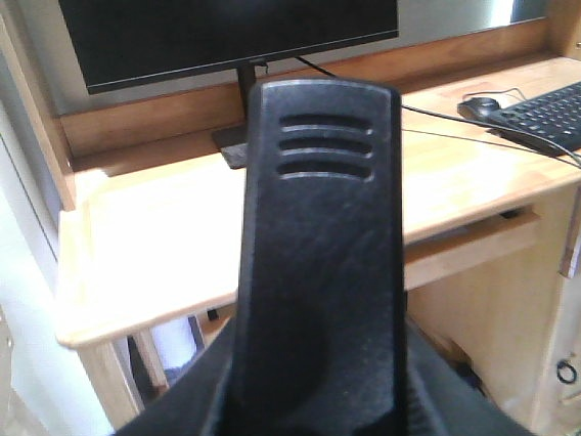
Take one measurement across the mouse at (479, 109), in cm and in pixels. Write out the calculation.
True span ~ 7.9 cm
Endpoints: (457, 109), (499, 109)
Span in the image = 499 - 457 = 42 px
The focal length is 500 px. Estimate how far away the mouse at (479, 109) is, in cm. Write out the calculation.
Depth = focal length * true span / span in the image = 500 * 7.9 / 42 = 94.0 cm
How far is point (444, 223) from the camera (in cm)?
68.2
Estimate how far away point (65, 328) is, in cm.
55.9
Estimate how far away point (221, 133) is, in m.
0.998
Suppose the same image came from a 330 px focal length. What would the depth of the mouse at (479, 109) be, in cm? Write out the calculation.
Depth = focal length * true span / span in the image = 330 * 7.9 / 42 = 62.1 cm
